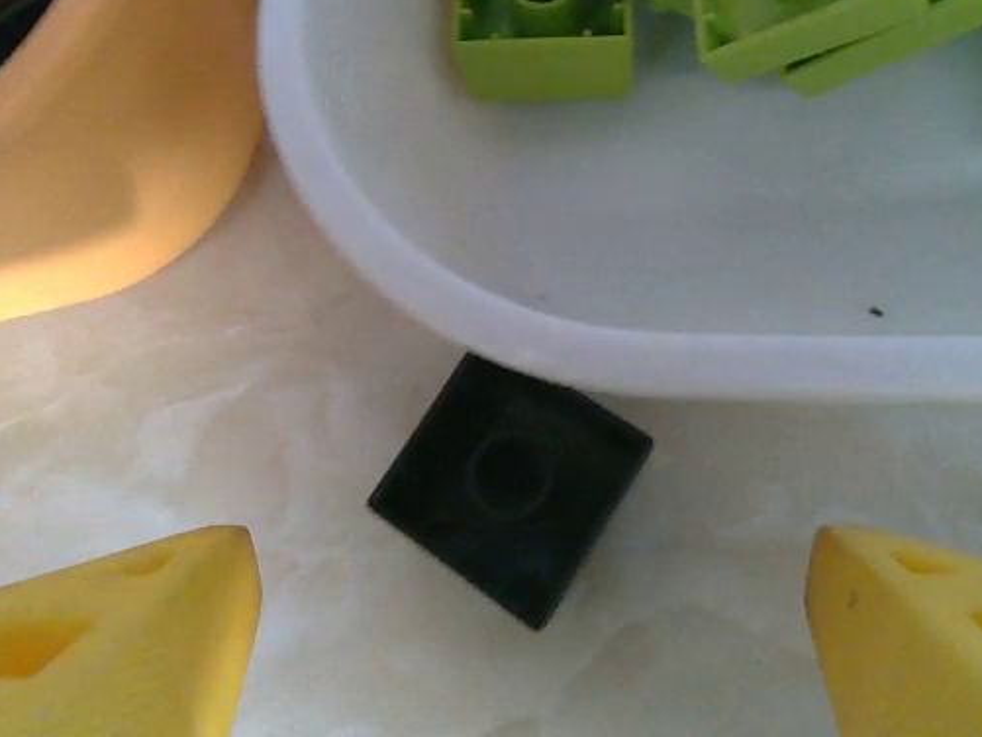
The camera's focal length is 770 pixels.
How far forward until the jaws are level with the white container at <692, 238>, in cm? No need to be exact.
6 cm.
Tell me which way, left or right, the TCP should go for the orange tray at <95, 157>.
Left.
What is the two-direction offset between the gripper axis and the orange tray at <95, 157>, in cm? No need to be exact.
Left: 6 cm / up: 4 cm.
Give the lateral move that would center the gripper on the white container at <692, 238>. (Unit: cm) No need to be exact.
Right: 3 cm.
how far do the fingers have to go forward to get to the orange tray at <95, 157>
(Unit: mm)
39 mm.
